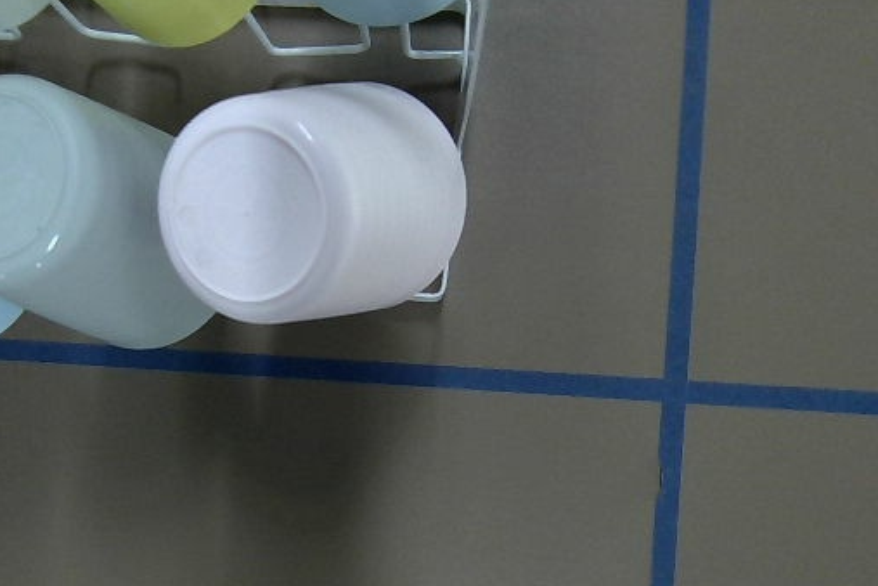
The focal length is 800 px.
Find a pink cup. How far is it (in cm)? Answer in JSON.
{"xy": [309, 201], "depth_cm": 19.6}
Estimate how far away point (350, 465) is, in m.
0.36
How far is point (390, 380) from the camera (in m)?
0.35
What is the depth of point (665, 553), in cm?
34.2
